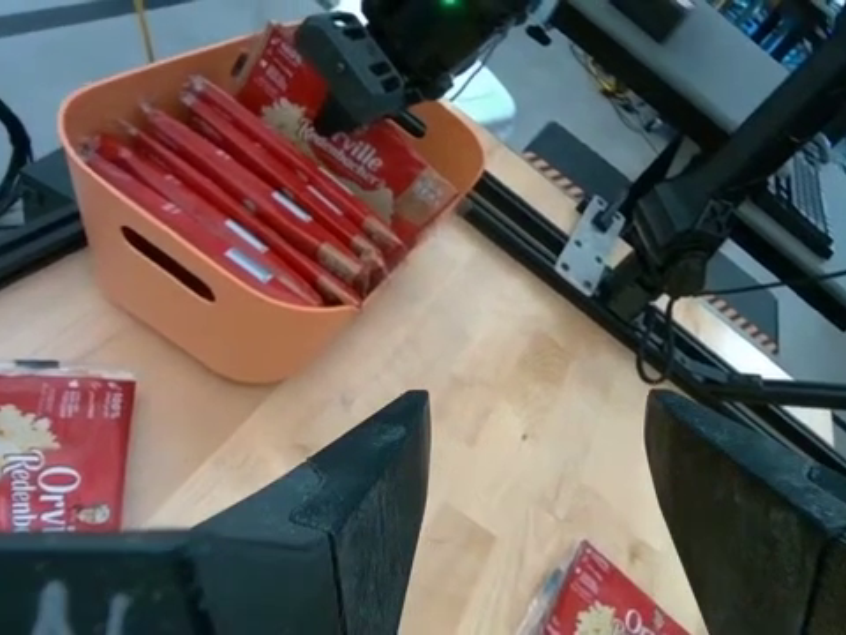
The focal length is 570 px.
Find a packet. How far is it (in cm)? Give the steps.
Pixel: (371, 157)
Opposite edges: (252, 53), (432, 217)
Size in pixels = sqrt((432 - 252)^2 + (217 - 53)^2) = 244 px
Physical size ≈ 16.1 cm
Depth = focal length * physical size / size in pixels = 570 * 16.1 / 244 = 37.6 cm
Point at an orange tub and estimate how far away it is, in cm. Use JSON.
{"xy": [252, 337], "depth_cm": 32.3}
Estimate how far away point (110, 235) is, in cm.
30.6
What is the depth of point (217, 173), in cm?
34.1
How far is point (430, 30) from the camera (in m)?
0.32
